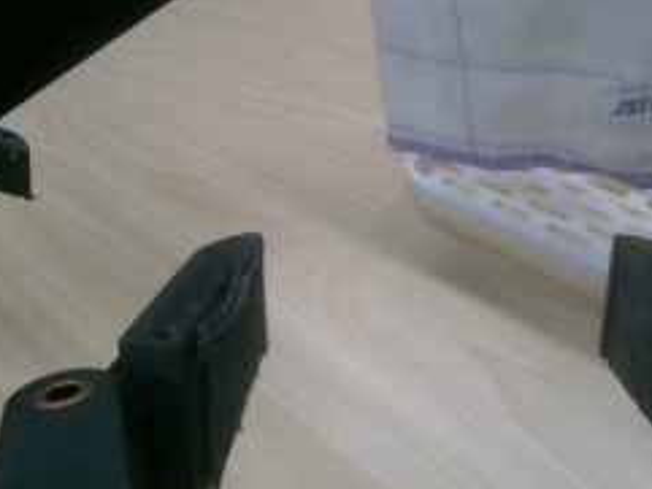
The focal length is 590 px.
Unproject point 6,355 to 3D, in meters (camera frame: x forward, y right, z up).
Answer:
(0.339, -0.173, -0.061)

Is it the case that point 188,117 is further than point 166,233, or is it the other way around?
point 188,117

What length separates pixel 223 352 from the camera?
7.8 cm

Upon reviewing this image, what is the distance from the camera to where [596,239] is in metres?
0.26

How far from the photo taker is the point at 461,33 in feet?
0.68

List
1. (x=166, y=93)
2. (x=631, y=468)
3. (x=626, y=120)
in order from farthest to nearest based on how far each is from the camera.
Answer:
1. (x=166, y=93)
2. (x=631, y=468)
3. (x=626, y=120)

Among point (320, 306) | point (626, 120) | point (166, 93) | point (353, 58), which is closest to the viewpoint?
point (626, 120)

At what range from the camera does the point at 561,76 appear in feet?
0.63

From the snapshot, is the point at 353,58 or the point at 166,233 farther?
the point at 353,58

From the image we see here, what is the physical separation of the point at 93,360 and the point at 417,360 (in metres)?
0.17

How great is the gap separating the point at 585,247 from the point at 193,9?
17.32 inches

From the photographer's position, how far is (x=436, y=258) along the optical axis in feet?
0.97

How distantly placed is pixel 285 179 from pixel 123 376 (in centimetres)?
30.1

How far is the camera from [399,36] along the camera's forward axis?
228 mm

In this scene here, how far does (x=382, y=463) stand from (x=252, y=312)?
0.17 m

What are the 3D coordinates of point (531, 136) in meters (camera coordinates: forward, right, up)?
(0.216, 0.078, 0.041)

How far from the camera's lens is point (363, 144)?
1.198ft

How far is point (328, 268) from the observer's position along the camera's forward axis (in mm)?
312

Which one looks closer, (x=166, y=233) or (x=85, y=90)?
(x=166, y=233)

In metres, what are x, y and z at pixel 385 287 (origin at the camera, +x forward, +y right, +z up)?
(0.294, 0.030, -0.022)

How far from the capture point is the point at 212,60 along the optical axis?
18.88 inches

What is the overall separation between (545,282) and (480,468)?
9.2cm

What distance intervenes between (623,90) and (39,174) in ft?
1.31
